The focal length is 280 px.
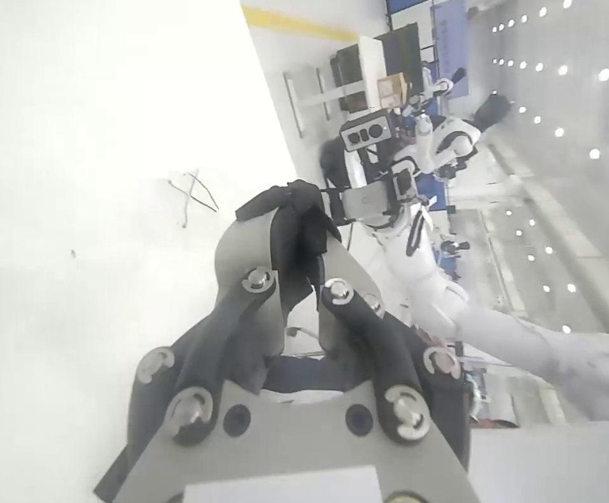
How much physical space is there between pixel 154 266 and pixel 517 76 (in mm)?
7453

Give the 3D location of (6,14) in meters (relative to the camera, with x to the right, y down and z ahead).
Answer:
(-0.271, -0.216, 0.234)

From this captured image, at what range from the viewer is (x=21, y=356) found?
265 mm

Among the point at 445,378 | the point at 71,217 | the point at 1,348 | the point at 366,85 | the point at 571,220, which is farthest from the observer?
the point at 571,220

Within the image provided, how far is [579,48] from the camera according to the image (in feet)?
14.127

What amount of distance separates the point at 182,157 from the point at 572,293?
6277mm

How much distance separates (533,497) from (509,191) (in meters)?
6.601

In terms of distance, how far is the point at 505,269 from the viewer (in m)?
5.310

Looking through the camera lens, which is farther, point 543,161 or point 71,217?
point 543,161

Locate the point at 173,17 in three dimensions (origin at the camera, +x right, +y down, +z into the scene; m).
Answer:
(-0.196, -0.351, 0.386)

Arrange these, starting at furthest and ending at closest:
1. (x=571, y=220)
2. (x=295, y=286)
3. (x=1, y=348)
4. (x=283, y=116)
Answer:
1. (x=571, y=220)
2. (x=283, y=116)
3. (x=1, y=348)
4. (x=295, y=286)

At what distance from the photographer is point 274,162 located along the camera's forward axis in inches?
24.82

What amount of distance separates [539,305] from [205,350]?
20.892ft

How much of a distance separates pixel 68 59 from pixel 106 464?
1.413 ft

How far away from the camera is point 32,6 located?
24.9cm

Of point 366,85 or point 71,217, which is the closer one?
point 71,217

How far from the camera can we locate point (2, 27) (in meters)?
0.233

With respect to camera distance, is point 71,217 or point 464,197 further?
point 464,197

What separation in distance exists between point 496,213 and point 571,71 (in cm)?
266.2

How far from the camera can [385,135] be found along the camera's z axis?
346 mm

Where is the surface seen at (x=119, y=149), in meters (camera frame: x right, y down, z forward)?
(-0.223, -0.124, 0.330)

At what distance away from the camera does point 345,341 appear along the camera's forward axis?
88mm

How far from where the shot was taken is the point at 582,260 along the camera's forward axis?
15.089 feet
